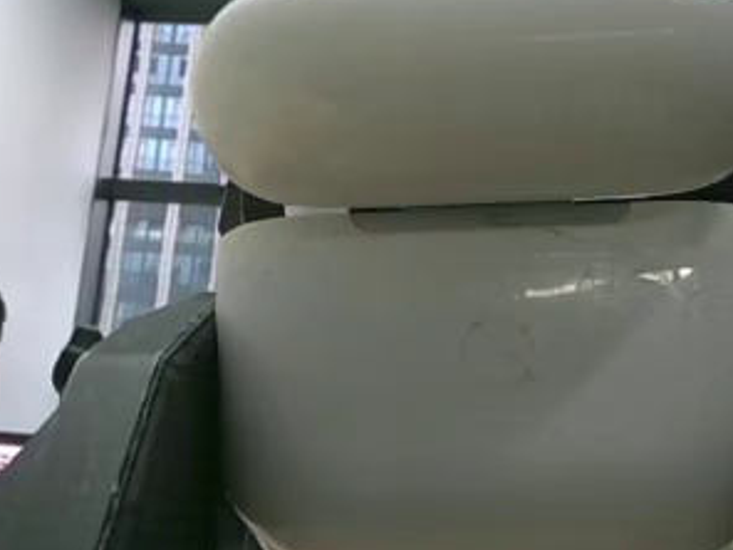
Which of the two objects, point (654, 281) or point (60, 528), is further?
point (654, 281)

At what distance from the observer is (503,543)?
0.084 metres

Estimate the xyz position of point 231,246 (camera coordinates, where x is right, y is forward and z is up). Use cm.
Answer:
(-1.3, 9.4, 0.3)

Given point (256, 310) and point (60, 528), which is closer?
point (60, 528)

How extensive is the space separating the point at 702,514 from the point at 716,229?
25 millimetres

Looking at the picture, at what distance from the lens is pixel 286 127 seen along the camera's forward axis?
8.2 centimetres

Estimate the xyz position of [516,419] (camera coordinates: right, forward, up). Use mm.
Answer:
(13, 83, -12)

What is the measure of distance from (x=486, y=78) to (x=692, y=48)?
1.7 cm

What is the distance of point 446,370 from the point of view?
8.5 cm

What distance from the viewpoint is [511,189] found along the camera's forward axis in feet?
0.283

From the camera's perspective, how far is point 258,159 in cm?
8.5

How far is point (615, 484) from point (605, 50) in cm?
3.6

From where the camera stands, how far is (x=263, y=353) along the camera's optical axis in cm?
9.0

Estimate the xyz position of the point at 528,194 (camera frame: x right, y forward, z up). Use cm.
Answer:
(1.4, 8.7, 0.7)

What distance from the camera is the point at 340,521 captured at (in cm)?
8.6

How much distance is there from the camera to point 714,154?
83mm

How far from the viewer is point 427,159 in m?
0.083

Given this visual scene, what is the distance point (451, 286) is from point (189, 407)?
0.083 ft

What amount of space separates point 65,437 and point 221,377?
2.2 centimetres
